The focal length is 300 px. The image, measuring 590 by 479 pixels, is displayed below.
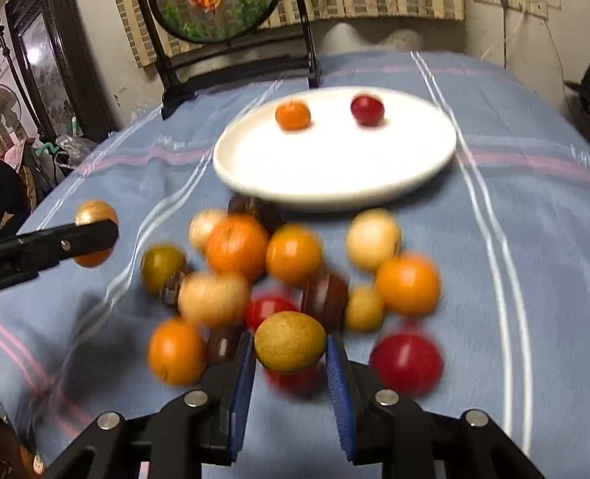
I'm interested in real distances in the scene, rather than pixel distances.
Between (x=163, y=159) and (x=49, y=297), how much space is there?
0.24m

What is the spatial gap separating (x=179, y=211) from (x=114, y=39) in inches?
61.99

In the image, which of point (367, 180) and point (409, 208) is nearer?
point (409, 208)

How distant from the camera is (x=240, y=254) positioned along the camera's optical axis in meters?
0.19

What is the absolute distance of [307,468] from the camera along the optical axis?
11.5cm

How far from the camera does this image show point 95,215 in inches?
6.36

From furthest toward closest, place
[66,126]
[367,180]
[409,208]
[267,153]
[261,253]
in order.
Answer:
[66,126], [267,153], [367,180], [409,208], [261,253]

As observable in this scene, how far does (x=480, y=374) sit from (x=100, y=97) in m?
1.94

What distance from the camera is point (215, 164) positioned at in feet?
0.93

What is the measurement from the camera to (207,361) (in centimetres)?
15.5

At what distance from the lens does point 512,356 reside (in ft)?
0.42

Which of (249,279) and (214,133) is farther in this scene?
(214,133)

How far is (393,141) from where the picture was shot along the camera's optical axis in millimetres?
309

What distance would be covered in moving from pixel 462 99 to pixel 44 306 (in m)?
0.61

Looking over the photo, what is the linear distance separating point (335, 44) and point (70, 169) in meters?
1.33

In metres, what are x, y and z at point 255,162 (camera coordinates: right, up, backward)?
(-0.044, 0.086, -0.327)

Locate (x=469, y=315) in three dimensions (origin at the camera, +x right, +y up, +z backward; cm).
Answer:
(10.5, -4.4, -15.6)

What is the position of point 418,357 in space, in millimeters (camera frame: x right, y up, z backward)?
(56, -52, -119)

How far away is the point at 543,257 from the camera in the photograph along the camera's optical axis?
0.17 m

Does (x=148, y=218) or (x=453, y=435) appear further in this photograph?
(x=148, y=218)

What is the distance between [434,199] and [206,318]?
20.1 centimetres

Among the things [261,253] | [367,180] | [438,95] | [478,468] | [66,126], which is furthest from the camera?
[66,126]

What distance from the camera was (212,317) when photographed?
16.4 centimetres
